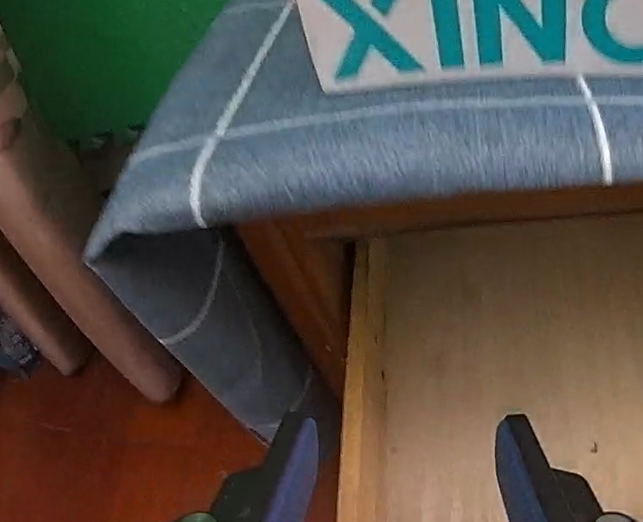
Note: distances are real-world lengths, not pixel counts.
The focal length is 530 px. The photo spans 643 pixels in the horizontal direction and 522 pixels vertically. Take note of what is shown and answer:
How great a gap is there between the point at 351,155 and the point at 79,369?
0.78 metres

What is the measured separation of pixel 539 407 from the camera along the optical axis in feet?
0.99

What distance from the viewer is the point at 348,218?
0.799 feet

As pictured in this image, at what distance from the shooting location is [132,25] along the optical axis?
1.955 feet

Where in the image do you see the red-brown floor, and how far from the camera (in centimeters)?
(89, 465), 66.0 centimeters

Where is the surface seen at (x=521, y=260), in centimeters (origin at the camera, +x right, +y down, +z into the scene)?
(15.0, -0.1, 37.7)

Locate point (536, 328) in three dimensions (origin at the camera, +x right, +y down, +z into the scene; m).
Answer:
(0.147, 0.046, 0.337)

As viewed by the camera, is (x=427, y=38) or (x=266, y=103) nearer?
(x=427, y=38)

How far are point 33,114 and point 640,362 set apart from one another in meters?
0.55

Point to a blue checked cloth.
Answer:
[414,140]

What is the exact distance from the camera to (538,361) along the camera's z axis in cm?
32.2

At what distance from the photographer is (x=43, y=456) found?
0.69 metres

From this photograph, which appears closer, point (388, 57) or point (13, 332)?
point (388, 57)

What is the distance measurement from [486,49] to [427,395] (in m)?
0.24

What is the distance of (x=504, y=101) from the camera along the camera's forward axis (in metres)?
0.15

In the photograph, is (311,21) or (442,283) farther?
(442,283)

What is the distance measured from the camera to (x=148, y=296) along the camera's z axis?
213 mm

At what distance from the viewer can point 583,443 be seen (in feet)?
0.91

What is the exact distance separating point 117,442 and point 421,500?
532mm
